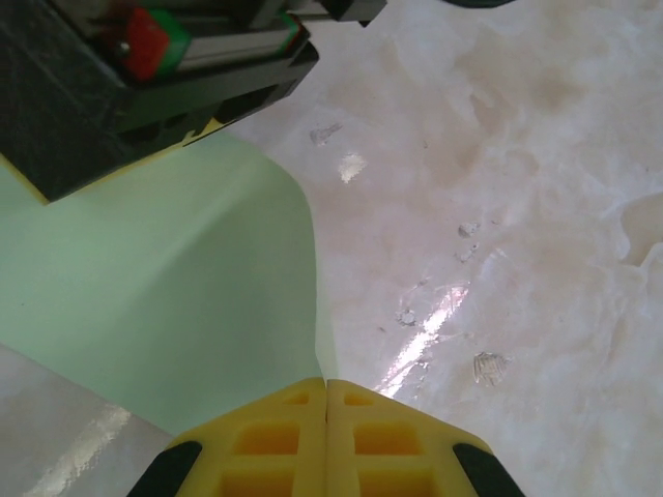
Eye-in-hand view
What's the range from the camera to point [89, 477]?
12.5 centimetres
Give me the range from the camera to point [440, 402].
15.7 centimetres
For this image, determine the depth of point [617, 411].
17.8 centimetres
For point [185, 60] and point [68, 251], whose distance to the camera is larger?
point [68, 251]
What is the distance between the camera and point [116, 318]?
13.2 centimetres
